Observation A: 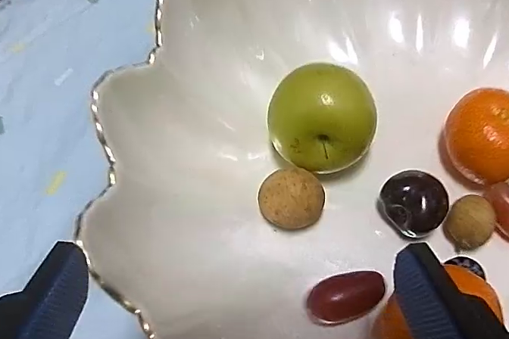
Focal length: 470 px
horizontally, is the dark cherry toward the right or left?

Right.

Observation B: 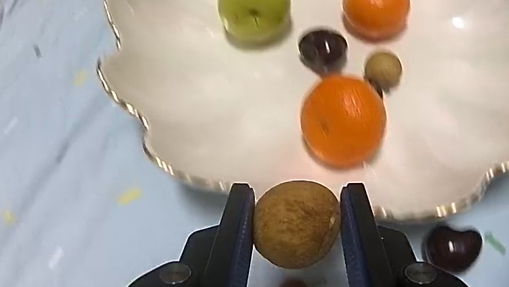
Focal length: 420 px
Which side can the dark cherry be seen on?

Right.

